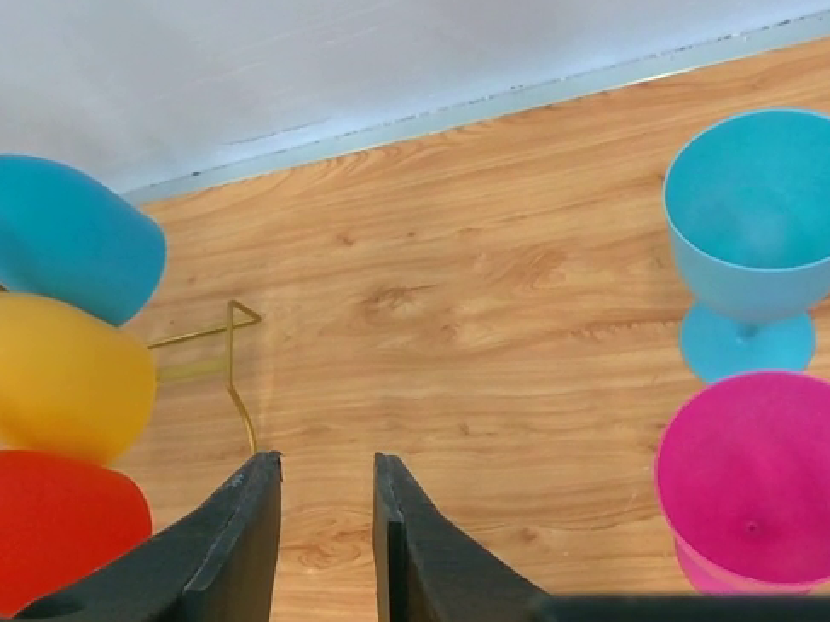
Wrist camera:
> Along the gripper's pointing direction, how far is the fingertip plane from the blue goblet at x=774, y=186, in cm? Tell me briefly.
21.9 cm forward.
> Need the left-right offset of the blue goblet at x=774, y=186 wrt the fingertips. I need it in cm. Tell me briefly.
Should be 21.0 cm to the right.
